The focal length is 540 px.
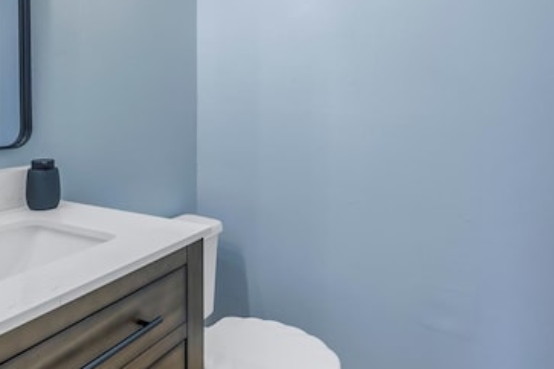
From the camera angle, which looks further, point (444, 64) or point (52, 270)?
point (444, 64)

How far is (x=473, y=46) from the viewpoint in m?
1.73

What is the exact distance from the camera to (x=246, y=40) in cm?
205

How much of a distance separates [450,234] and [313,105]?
0.63m

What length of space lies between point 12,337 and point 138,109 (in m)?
1.21

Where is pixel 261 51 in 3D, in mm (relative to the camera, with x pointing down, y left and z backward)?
(-495, 62, -2030)

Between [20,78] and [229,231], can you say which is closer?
[20,78]

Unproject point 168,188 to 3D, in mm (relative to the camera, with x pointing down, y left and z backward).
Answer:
(15, 415, -2021)

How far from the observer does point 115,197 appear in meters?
1.74

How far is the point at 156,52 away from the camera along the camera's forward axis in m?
1.91

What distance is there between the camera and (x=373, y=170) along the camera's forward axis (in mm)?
1890

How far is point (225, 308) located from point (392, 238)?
2.49 ft

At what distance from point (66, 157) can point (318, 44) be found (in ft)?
3.12

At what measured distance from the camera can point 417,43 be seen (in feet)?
5.90

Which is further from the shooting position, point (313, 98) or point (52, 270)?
point (313, 98)

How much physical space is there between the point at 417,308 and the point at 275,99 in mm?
890

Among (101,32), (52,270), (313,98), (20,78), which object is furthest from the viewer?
(313,98)

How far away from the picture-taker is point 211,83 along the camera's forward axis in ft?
7.02

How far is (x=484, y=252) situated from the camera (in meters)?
1.75

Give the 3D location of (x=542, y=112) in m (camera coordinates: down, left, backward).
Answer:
(-0.20, -0.75, -1.65)

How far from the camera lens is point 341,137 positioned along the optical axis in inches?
76.1

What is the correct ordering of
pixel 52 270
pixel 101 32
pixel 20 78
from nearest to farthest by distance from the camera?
pixel 52 270 → pixel 20 78 → pixel 101 32

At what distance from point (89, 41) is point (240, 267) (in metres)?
1.03
